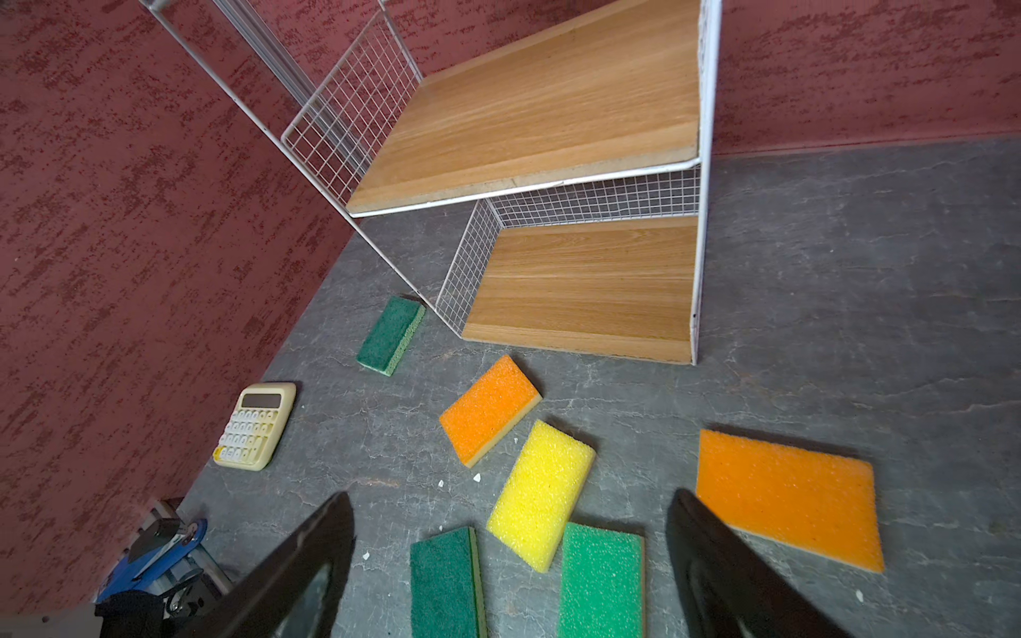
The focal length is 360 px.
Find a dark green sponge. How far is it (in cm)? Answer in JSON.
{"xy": [448, 614], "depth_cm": 33.5}
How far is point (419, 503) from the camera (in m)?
0.424
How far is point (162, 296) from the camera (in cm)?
59.5
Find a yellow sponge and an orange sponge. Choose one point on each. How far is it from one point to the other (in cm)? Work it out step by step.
Yellow sponge: pixel (540, 493), depth ≈ 35.6 cm
Orange sponge: pixel (799, 497), depth ≈ 27.9 cm
Offset in the image plane ≈ 19.8 cm
Depth offset = 35.6 - 27.9 = 7.7 cm
Distance = √(offset in the image plane² + depth offset²) = √(19.8² + 7.7²) = 21.2 cm
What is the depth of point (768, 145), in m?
0.472
